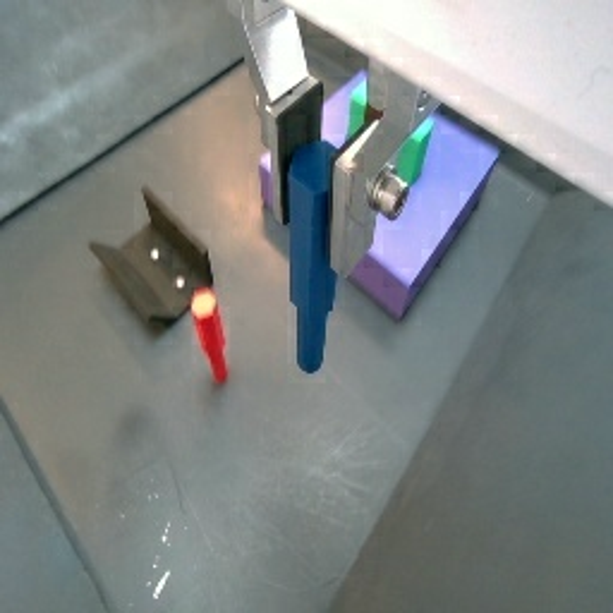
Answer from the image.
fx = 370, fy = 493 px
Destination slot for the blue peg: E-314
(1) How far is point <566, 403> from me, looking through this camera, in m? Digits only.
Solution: 0.297
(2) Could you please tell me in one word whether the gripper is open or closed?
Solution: Closed
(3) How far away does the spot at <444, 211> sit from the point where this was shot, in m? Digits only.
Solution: 0.452
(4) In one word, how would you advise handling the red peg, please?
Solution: Gently
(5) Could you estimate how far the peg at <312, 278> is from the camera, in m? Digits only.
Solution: 0.157
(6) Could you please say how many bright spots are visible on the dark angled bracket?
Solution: There are two bright spots on the dark bracket.
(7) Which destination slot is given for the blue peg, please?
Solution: Slot E-314
